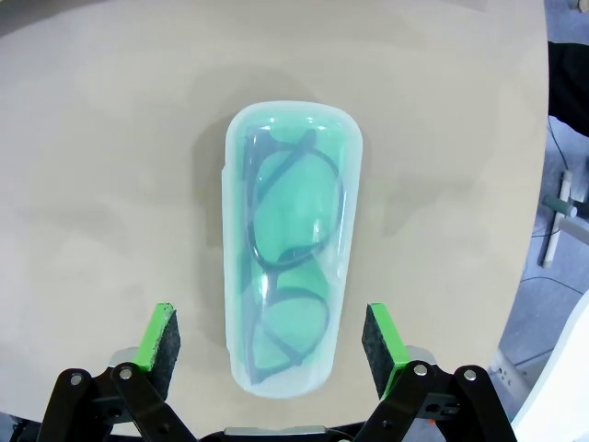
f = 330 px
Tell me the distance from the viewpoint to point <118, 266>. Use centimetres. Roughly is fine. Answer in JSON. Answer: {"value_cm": 17}
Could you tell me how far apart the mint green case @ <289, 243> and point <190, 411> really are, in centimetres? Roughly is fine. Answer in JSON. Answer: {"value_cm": 17}
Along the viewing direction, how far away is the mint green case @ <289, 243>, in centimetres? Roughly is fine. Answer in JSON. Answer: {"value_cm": 16}
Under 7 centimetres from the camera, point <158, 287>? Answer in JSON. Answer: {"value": false}
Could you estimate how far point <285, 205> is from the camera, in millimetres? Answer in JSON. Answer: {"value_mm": 150}
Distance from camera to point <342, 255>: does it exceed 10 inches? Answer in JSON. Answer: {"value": false}
